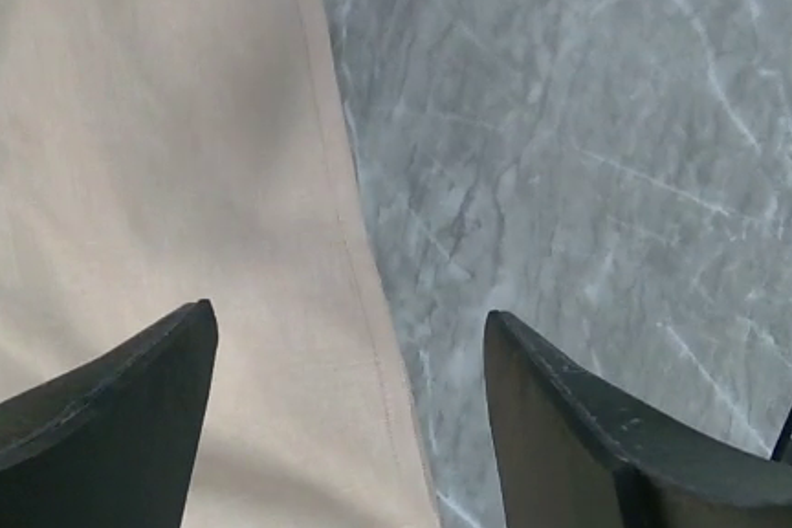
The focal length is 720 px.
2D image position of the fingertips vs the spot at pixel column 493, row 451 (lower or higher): higher
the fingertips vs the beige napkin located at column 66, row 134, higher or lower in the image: lower
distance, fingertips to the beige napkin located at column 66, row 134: 16.1 centimeters
